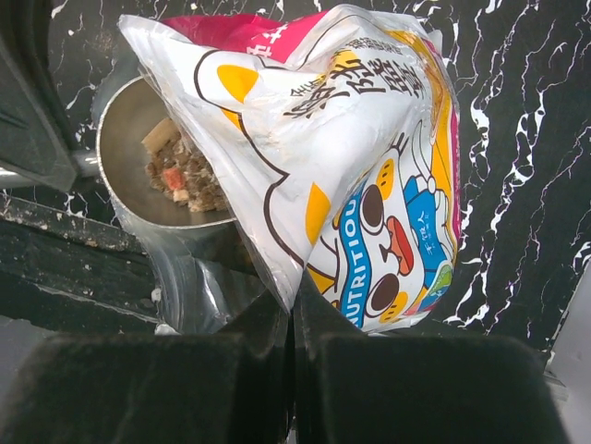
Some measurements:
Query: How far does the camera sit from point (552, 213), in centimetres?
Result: 40.4
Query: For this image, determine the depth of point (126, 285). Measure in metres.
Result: 0.442
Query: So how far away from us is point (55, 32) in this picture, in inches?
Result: 15.2
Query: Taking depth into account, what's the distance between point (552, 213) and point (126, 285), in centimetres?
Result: 50.6
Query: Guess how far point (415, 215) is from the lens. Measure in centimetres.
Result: 19.2
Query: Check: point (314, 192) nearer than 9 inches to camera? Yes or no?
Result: yes
